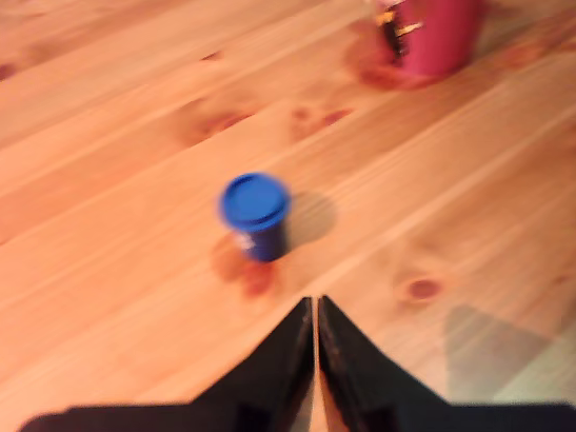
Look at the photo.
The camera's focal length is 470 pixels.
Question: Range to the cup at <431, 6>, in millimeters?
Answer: The depth is 304 mm.

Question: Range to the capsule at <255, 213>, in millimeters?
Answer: The depth is 233 mm.

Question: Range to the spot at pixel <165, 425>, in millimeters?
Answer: The depth is 56 mm.

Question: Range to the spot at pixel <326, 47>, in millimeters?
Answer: The depth is 391 mm.

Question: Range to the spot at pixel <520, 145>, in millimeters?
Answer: The depth is 297 mm.

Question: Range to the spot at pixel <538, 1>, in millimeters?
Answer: The depth is 400 mm.

